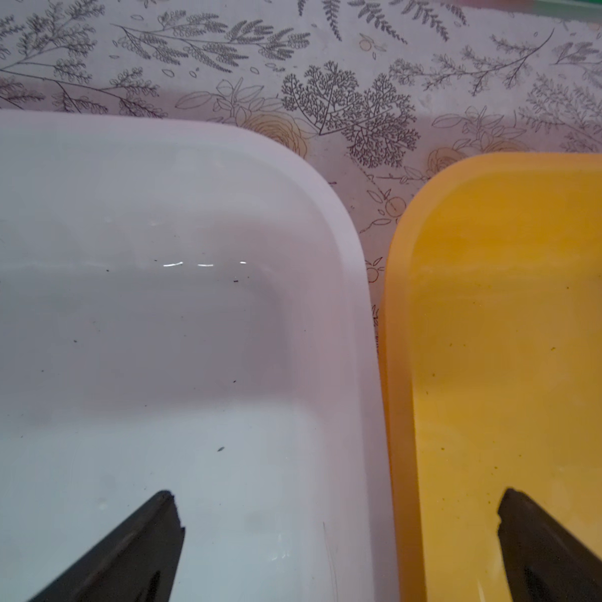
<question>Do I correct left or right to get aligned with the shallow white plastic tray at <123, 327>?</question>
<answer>Left!</answer>
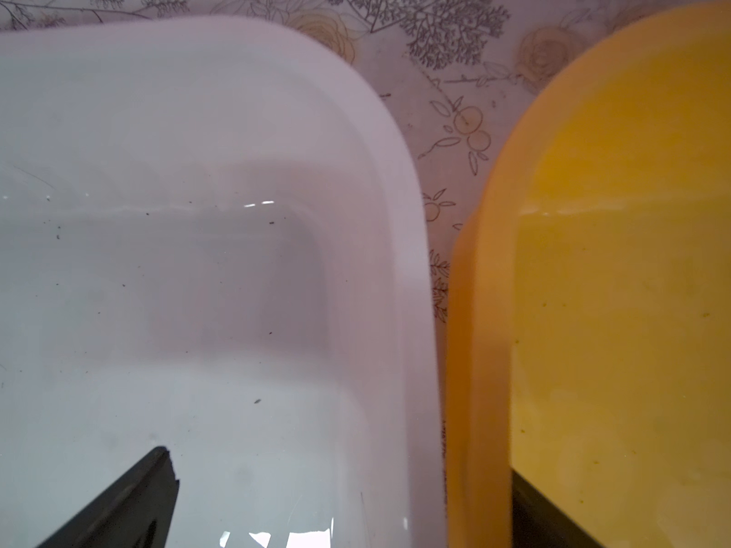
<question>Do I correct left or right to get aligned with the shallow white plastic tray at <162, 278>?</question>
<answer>Left!</answer>
